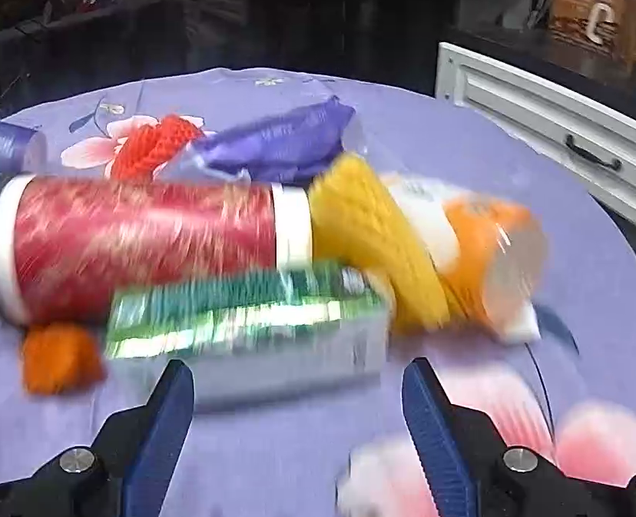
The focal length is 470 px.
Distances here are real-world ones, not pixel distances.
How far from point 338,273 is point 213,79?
0.50 meters

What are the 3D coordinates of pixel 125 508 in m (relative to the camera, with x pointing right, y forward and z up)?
(-0.031, 0.066, -0.042)

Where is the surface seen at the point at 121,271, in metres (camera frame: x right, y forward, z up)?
(-0.091, 0.207, -0.006)

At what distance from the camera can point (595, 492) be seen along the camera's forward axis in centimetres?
6.8

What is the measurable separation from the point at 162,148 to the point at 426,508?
314mm

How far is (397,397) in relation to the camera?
8.47 inches

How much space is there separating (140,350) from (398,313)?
0.12 metres

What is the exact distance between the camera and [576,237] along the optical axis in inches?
12.55

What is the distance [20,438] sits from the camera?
7.20 inches

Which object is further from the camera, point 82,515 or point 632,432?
point 632,432

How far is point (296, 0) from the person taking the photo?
1371 mm

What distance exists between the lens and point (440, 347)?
23.9 centimetres

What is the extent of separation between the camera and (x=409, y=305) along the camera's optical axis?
0.21 metres

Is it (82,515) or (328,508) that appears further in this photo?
(328,508)

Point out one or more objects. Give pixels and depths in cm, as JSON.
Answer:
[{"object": "green box", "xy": [251, 337], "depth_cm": 18.5}]

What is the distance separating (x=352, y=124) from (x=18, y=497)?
373mm

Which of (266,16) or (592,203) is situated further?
(266,16)

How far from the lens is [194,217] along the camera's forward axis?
21.9 cm
